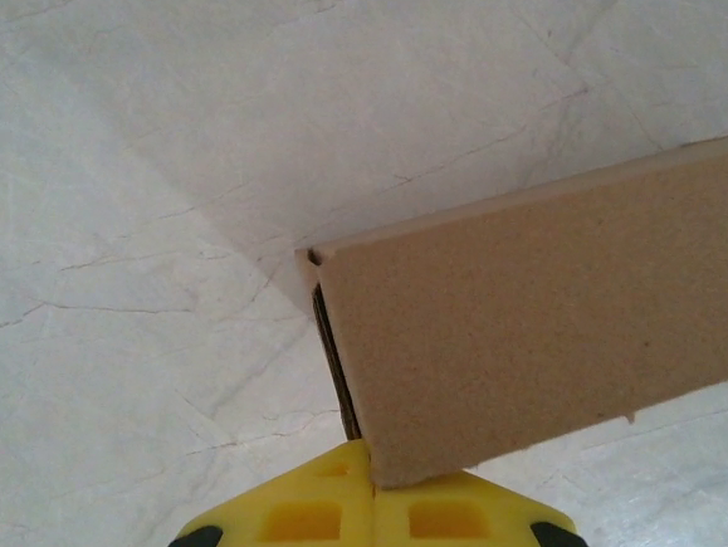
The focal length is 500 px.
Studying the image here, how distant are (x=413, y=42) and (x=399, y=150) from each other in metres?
0.047

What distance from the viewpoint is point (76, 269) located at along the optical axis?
21.0cm

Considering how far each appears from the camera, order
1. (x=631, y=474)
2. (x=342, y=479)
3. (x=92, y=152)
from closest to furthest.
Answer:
(x=342, y=479), (x=92, y=152), (x=631, y=474)

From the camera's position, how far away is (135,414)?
222 millimetres

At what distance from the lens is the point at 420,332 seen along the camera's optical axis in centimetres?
7.8

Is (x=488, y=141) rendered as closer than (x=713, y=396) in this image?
Yes

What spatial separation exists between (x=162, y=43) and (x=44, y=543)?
0.751ft

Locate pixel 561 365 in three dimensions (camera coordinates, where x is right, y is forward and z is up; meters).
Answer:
(0.033, 0.080, -0.015)

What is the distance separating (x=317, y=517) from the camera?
0.231 feet

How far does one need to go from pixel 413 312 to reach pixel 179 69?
17.6 cm

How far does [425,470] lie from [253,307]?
163mm

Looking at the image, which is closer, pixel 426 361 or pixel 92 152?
pixel 426 361

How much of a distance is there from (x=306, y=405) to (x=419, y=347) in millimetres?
170

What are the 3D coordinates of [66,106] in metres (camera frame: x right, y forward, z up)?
(-0.120, 0.200, 0.067)

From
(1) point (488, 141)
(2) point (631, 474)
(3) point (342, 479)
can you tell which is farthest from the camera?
(2) point (631, 474)

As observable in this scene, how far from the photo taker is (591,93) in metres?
0.235

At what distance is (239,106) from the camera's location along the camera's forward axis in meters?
0.211

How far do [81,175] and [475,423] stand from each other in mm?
196

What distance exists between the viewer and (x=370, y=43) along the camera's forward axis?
0.707ft

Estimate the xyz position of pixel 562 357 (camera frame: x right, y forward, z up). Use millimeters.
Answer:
(33, 81, -14)

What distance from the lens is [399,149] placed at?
22.4cm

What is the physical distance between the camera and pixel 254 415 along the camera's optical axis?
0.760ft
